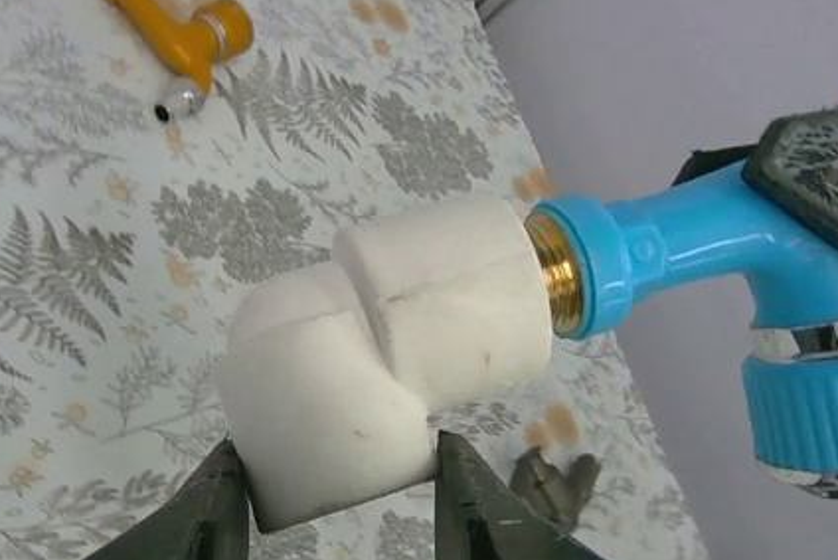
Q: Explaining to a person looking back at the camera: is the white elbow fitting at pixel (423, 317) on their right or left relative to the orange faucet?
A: left
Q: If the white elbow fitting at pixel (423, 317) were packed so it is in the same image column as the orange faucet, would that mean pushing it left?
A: yes
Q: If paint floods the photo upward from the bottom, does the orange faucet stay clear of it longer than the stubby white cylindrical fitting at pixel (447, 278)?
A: yes
